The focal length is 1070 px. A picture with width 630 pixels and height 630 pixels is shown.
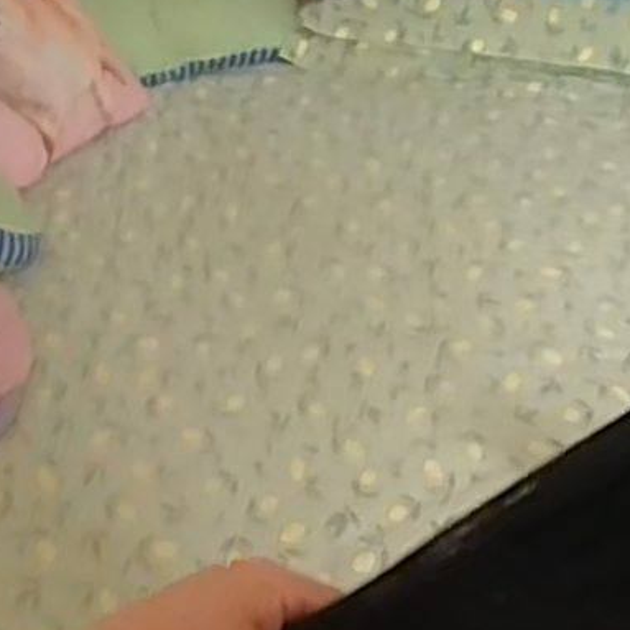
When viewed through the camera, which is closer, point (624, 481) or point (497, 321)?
point (624, 481)

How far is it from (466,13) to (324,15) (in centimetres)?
21.0

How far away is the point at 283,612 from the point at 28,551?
2.004 feet

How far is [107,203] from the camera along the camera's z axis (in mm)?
1402

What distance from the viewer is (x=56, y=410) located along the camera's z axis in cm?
110.5

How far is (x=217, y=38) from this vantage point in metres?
1.657

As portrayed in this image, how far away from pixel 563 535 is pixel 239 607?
140mm

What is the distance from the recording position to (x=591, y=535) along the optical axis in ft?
1.144

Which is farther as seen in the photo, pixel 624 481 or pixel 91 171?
pixel 91 171

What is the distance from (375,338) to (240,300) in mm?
174

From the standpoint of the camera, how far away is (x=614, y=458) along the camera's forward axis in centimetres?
33.6

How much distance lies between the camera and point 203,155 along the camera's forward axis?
4.982 ft

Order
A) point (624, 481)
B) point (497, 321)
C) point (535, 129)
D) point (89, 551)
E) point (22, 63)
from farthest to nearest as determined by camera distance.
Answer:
point (535, 129) → point (22, 63) → point (497, 321) → point (89, 551) → point (624, 481)

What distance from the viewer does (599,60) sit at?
163.0cm

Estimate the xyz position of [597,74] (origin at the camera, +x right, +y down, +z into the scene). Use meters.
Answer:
(0.418, -0.355, 1.653)

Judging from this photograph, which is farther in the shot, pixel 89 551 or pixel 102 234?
pixel 102 234

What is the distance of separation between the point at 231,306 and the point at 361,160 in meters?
0.353

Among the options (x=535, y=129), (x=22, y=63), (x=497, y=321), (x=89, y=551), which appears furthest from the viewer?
(x=535, y=129)

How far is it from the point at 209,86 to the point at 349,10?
0.238 m

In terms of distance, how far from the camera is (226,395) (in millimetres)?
1147

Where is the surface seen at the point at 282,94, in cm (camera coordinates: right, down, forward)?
(-5.1, -32.8, 162.0)

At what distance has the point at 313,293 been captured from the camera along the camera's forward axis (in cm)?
128.6

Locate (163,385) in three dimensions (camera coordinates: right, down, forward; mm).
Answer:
(-166, 78, 1154)
